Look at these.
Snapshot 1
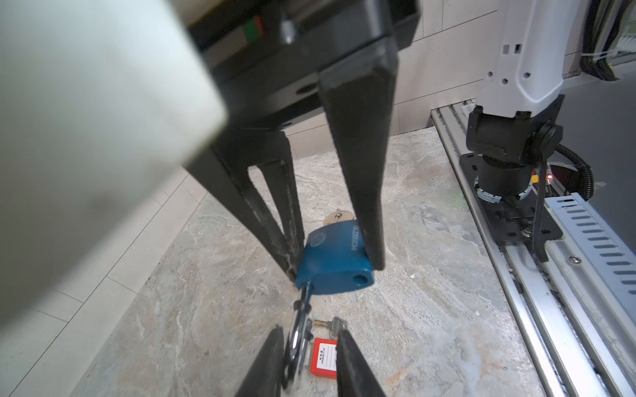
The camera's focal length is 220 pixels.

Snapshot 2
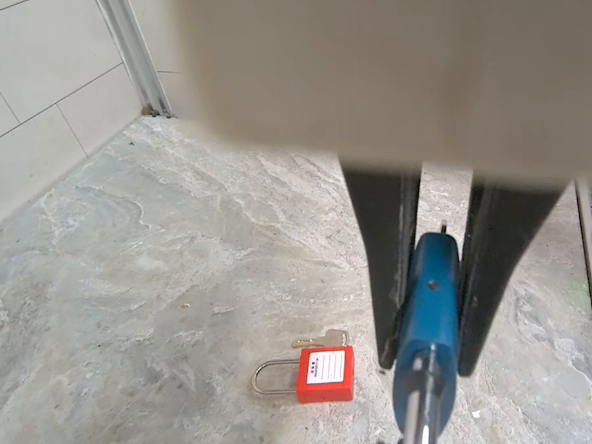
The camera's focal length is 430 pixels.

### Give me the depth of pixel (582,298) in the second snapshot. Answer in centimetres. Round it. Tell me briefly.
Roughly 38 cm.

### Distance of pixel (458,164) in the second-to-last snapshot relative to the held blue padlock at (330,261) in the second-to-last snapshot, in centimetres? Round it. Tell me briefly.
Best guess: 46 cm.

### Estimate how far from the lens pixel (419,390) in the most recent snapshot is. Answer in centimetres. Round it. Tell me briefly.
Around 8 cm.

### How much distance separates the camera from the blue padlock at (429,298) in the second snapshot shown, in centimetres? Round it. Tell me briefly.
The depth is 10 cm.

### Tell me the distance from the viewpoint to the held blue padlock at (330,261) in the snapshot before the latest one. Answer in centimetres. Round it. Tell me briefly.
Estimated at 11 cm.

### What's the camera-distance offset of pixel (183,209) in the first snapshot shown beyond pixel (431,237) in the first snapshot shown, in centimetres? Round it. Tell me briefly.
About 35 cm.

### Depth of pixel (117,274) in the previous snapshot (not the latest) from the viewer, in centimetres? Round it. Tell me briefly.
About 54 cm from the camera.

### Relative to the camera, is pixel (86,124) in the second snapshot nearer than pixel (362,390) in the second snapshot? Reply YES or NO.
NO

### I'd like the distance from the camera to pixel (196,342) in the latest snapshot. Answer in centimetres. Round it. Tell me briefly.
Looks like 45 cm.

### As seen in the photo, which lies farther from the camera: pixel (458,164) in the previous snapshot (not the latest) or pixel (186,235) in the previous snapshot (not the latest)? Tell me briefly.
Pixel (186,235) in the previous snapshot (not the latest) sits farther back.

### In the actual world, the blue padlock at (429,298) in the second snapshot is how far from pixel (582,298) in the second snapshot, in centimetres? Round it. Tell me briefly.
Just about 38 cm.

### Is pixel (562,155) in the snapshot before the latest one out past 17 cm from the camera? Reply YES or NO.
YES

